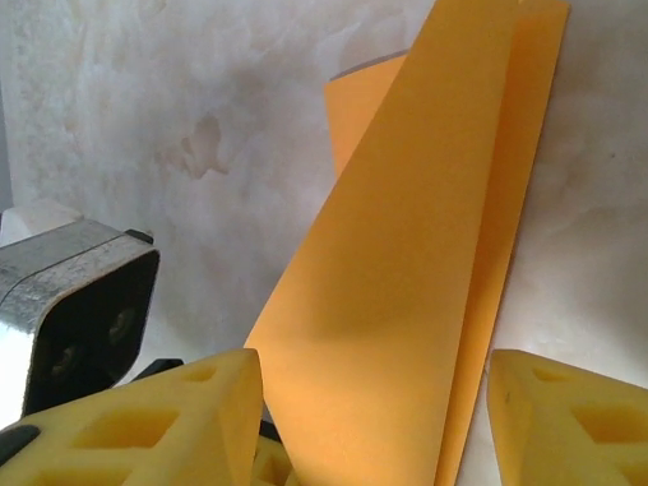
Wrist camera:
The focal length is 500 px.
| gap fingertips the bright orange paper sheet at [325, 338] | 17 millimeters |
